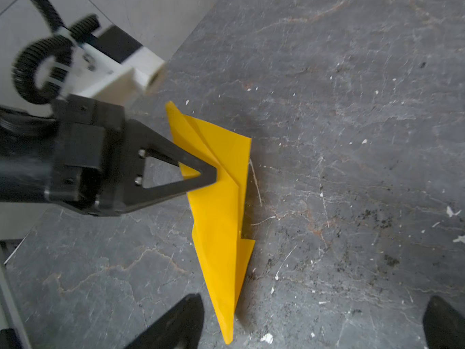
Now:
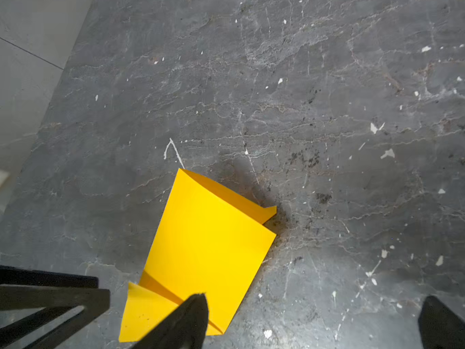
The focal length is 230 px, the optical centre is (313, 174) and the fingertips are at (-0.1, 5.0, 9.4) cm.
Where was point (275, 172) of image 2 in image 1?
[347, 222]
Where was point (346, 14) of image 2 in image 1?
[436, 104]
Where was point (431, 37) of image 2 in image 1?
out of view
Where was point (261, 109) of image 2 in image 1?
[342, 161]
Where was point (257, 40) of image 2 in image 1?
[348, 99]
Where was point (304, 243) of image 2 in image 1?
[365, 298]
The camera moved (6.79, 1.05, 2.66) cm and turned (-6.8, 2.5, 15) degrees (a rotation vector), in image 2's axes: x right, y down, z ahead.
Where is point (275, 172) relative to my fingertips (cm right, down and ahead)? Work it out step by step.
Same point in image 1: (347, 222)
Lens distortion: small
Without the rotation = (347, 222) rotated by (6.8, -2.5, -15) degrees = (344, 185)
Disparity in x = 344 - 275 = 69 px
Pixels from centre = 344 - 313 = 31 px
Depth = (focal length * move right - pixels from centre * move ahead) / disparity = (230 * 6.79 - 31 * 2.66) / 69 = (1561.7 - 82.46) / 69 = 1479.24 / 69 = 21.4 cm
Right of the camera = (x - centre x) * depth / focal length = (275 - 313) * 21.4 / 230 = -3.5 cm
Down from the camera = (y - centre y) * depth / focal length = (172 - 174) * 21.4 / 230 = -0.2 cm
Offset = (right, down, depth) - fingertips = (-3.5, -0.2, 21.4) - (-0.1, 5.0, 9.4) = (-3.4, -5.2, 12.0) cm
Would the fingertips close on that exact spot? no
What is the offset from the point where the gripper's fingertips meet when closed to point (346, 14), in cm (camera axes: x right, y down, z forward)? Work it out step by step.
Same point in image 1: (436, 104)
Lens distortion: small
Without the rotation = (436, 104) rotated by (6.8, -2.5, -15) degrees = (403, 45)
Disparity in x = 403 - 346 = 57 px
Pixels from centre = 403 - 313 = 90 px
Depth = (focal length * move right - pixels from centre * move ahead) / disparity = (230 * 6.79 - 90 * 2.66) / 57 = (1561.7 - 239.4) / 57 = 1322.3 / 57 = 23.2 cm
Right of the camera ≈ 3.4 cm
Down from the camera ≈ -15.1 cm
Offset = (right, down, depth) - fingertips = (3.4, -15.1, 23.2) - (-0.1, 5.0, 9.4) = (3.5, -20.1, 13.8) cm
Would the fingertips close on that exact spot? no
